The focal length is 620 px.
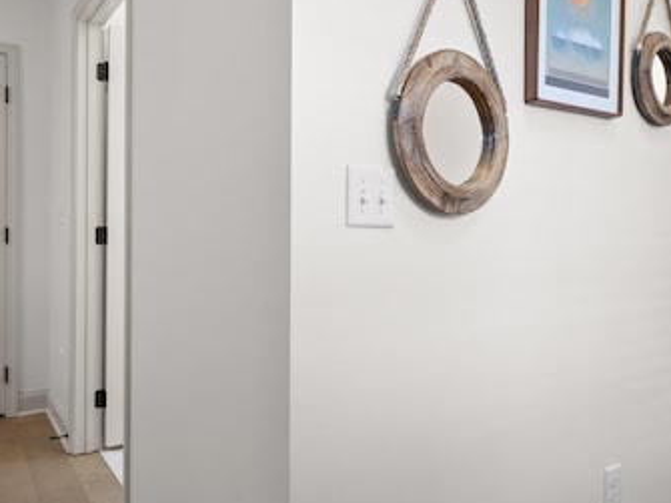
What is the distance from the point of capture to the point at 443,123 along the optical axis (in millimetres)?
1338

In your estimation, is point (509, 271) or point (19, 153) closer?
point (509, 271)

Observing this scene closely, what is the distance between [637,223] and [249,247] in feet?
3.82

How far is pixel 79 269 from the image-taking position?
2793 mm

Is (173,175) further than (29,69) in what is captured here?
No

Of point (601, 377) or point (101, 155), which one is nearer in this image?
point (601, 377)

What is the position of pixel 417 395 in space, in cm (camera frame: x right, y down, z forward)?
(17, 30, 130)

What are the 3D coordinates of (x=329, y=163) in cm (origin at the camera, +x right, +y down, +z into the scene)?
(-1, -16, 114)

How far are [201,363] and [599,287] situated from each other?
1.06 m

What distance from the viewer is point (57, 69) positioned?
3202 millimetres

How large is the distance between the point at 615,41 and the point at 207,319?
51.3 inches

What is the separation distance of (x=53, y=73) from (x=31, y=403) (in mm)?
1832

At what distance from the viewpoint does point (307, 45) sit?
43.4 inches

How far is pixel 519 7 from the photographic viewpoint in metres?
1.46

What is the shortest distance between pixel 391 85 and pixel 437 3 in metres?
0.23

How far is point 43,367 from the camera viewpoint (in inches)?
137

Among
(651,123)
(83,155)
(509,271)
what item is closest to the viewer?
(509,271)

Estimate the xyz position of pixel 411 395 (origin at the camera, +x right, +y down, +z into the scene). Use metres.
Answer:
(0.15, 0.29, 1.29)

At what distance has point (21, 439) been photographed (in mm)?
3041

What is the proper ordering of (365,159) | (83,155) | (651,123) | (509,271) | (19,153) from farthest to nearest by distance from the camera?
(19,153)
(83,155)
(651,123)
(509,271)
(365,159)

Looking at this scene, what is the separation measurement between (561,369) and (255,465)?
81 centimetres

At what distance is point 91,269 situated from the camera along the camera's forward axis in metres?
2.81

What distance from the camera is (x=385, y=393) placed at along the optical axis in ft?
4.11
